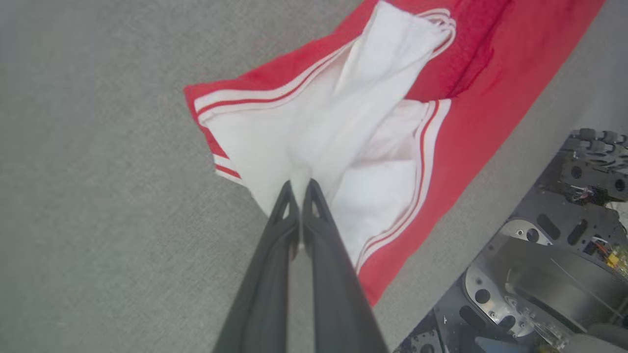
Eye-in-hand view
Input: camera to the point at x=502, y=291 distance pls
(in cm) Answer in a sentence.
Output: Looking through the camera, the point at x=502, y=291 is about 42.8 cm away.
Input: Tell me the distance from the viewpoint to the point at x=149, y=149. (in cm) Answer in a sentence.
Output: The point at x=149, y=149 is at a depth of 19.8 cm.
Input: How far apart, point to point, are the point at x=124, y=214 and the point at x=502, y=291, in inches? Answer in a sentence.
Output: The Euclidean distance from the point at x=124, y=214 to the point at x=502, y=291 measures 23.2 in.
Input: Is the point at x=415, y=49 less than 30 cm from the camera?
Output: Yes.
